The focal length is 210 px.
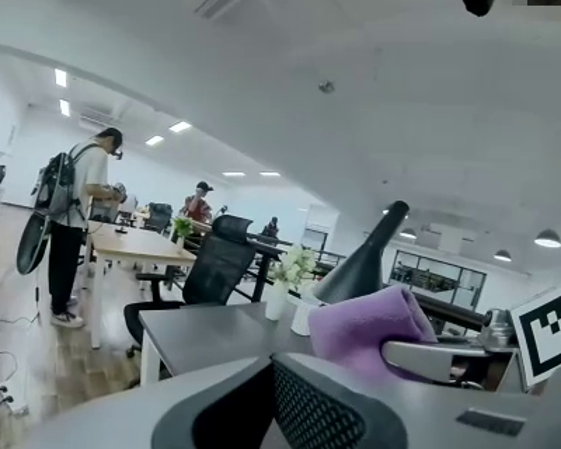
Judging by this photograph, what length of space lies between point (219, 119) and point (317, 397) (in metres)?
2.878

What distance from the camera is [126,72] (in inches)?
61.72

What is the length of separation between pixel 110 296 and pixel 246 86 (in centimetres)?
298.0

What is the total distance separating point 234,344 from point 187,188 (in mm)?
5578

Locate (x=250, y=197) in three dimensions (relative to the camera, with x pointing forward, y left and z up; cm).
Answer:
(600.5, 85.5, 78.8)

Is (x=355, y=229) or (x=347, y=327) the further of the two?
(x=355, y=229)

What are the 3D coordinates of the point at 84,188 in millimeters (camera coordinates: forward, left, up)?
(1143, 1339, 283)

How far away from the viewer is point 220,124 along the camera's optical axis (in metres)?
2.508

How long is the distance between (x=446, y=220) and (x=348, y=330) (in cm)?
644.6

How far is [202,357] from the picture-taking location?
0.456 metres

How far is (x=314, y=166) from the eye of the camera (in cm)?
395.0

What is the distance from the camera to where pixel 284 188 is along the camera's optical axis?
5.717 m

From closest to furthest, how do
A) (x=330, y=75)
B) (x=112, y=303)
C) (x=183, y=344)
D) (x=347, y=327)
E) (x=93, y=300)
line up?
(x=347, y=327) → (x=183, y=344) → (x=93, y=300) → (x=112, y=303) → (x=330, y=75)

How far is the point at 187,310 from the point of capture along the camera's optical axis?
2.234 feet

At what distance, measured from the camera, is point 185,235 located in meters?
1.616

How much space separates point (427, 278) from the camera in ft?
18.038

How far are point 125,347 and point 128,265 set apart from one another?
6.929 feet

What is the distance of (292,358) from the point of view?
0.094 metres

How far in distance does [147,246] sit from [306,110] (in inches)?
118.56

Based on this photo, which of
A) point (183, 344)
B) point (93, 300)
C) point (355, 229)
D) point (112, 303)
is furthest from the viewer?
point (355, 229)

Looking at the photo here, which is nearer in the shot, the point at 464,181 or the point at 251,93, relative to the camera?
the point at 251,93

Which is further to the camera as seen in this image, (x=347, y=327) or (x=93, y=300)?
(x=93, y=300)

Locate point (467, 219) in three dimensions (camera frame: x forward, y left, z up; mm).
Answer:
(4532, -4854, 243)
